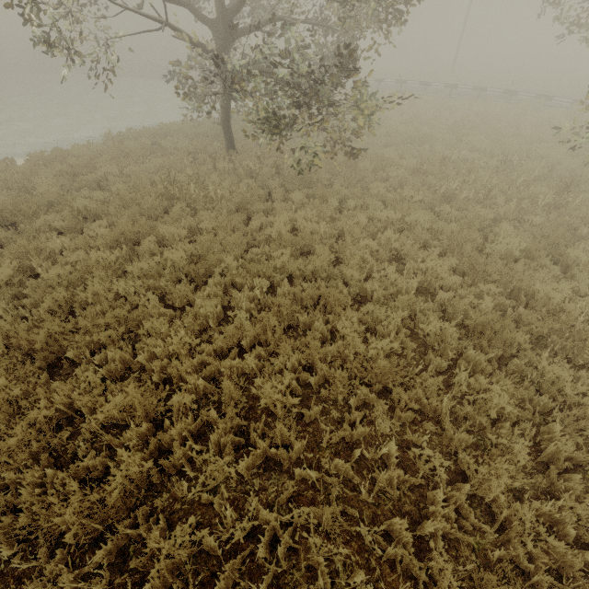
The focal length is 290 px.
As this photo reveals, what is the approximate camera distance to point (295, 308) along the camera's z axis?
557 cm

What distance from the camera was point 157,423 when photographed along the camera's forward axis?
4043 millimetres

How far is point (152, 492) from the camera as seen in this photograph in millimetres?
3430

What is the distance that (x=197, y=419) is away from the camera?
13.4ft

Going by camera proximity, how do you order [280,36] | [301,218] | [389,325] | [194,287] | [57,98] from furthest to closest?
[57,98]
[280,36]
[301,218]
[194,287]
[389,325]

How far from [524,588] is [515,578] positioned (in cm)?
35

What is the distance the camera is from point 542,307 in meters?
5.25

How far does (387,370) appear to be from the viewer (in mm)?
4051

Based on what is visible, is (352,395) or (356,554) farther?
(352,395)

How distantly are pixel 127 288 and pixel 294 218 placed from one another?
175 inches

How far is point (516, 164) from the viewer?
10266 mm

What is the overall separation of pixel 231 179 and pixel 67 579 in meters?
9.82

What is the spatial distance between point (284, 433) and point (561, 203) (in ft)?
32.8

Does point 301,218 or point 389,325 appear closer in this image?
point 389,325

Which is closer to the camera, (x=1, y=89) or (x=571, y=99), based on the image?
(x=571, y=99)

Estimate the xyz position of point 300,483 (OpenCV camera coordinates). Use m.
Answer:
(0.07, 2.23, 3.47)

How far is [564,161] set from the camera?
33.8 feet

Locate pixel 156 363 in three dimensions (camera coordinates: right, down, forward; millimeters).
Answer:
(-2069, 1045, 4430)

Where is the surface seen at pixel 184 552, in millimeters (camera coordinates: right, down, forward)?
(-1033, 2424, 2766)

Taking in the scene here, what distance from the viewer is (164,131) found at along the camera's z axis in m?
14.8

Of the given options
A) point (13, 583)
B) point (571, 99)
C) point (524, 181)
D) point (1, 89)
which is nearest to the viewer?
point (13, 583)
